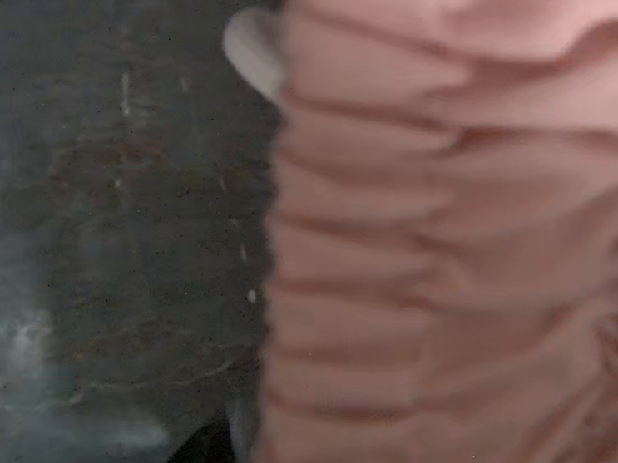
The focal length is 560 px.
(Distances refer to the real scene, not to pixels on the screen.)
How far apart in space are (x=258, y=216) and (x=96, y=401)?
0.036 meters

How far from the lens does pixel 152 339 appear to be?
0.096 meters

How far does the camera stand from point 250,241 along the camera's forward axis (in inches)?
3.63

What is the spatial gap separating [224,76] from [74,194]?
26 millimetres

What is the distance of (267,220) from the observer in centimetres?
9.1

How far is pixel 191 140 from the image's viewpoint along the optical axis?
0.085 m

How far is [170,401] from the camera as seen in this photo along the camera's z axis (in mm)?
101

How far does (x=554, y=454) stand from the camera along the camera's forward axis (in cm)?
7.7

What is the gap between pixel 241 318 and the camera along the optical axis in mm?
97

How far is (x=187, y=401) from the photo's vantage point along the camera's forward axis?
0.101m

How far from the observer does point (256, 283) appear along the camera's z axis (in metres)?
0.095

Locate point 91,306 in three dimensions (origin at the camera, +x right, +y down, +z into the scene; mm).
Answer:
(-31, 9, 93)

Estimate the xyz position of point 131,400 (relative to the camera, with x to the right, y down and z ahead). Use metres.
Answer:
(-0.027, 0.024, 0.100)

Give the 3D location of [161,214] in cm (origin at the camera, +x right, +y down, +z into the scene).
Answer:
(-2.1, -0.3, 8.9)
